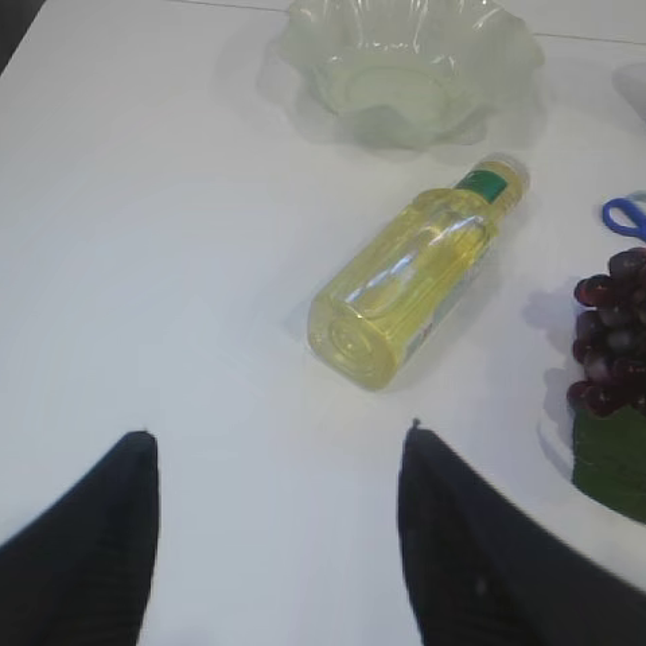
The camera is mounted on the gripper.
tool tip to the bottle at (373, 315) along axis: 24.1 cm.
the bottle at (373, 315) left/right from fingers: Right by 5.5 cm.
